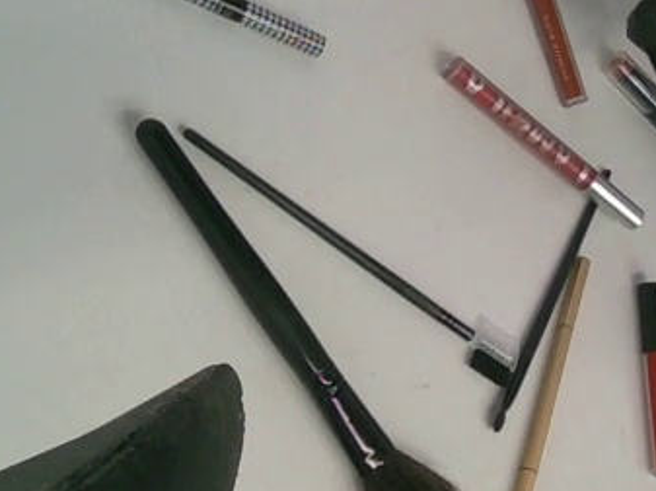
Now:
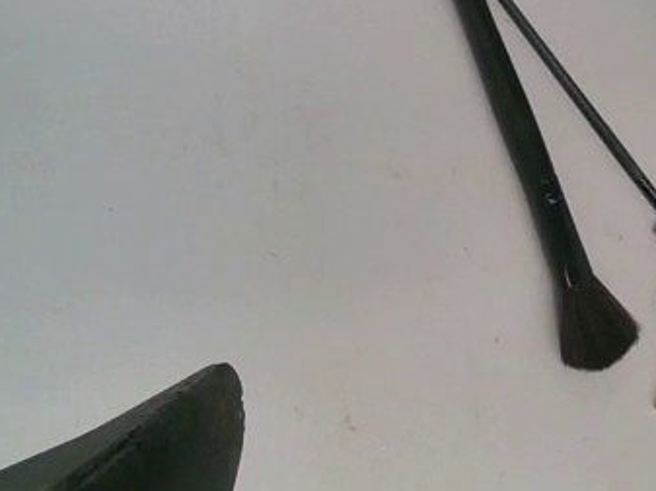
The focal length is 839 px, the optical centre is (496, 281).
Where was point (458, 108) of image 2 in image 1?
[199, 315]
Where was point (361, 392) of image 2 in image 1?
out of view
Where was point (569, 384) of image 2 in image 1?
out of view
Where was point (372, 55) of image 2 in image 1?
[74, 294]
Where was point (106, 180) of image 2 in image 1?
out of view
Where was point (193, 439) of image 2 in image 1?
on the gripper
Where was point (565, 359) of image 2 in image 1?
out of view
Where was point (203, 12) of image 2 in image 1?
out of view
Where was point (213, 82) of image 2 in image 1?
out of view
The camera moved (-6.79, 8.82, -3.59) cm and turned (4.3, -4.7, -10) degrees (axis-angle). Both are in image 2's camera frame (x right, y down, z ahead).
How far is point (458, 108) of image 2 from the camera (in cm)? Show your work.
Same point in image 1: (199, 315)
Lens distortion: small
Corrected for the turn = (199, 315) rotated by (-4.3, 4.7, 10) degrees = (266, 331)
Disparity in y = 331 - 108 = 223 px
Pixels from centre = 331 - 281 = 50 px
Depth = (focal length × move down - pixels from centre × move ahead) / disparity = (839 × 8.82 - 50 × (-3.59)) / 223 = (7399.98 - (-179.5)) / 223 = 7579.48 / 223 = 34.0 cm
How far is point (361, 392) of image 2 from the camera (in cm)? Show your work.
Same point in image 1: out of view, so can't triangulate
Depth ≈ 29.8 cm
